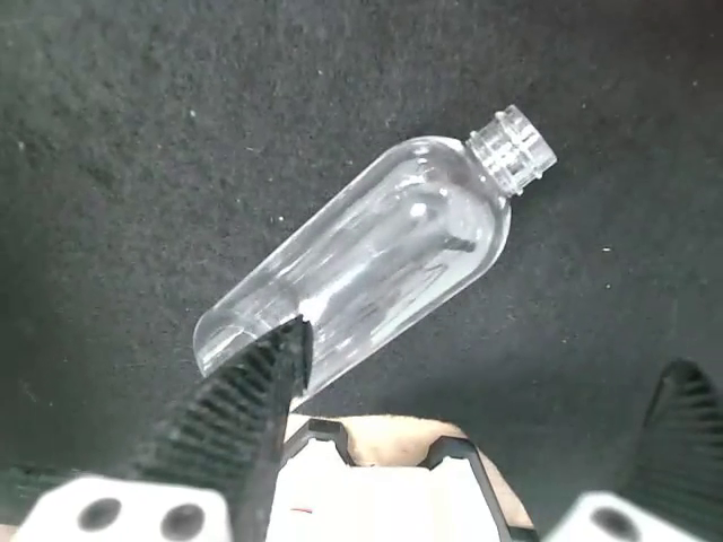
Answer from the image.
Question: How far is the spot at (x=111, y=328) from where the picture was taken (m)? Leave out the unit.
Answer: 0.18

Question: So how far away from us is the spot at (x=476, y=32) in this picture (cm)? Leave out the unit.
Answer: 13

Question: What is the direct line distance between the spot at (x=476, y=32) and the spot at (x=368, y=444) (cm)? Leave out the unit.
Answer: 15

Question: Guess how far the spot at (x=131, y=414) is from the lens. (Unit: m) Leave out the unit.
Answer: 0.20

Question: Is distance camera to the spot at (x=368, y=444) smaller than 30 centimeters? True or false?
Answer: true

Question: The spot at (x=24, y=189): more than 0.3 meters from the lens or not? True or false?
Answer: false

